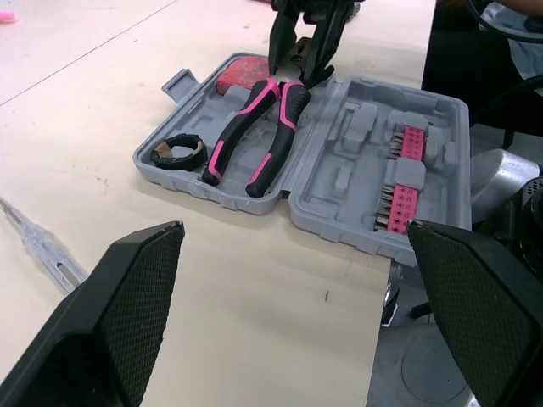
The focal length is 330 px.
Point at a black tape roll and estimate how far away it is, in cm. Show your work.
Pixel: (163, 158)
Endpoints: (151, 152), (206, 152)
Apparent size = 206 − 151 = 55 px
Physical size ≈ 4.6 cm
Depth = focal length × physical size ÷ apparent size = 330 × 4.6 ÷ 55 = 27.6 cm
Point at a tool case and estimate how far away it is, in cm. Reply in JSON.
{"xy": [334, 174], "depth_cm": 25.9}
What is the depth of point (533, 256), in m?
0.240
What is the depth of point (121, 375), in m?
0.064
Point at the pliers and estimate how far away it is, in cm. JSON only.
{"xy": [285, 86], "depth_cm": 26.2}
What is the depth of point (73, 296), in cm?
6.3
